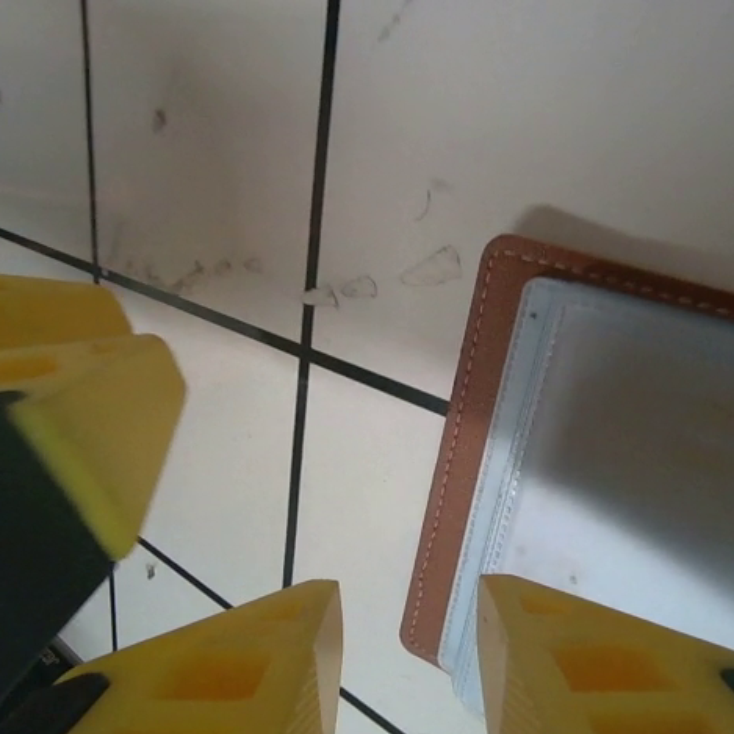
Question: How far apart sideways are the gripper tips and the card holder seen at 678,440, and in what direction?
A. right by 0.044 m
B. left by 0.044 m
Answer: A. right by 0.044 m

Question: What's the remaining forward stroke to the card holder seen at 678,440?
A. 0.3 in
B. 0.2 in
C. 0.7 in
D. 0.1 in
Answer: C. 0.7 in

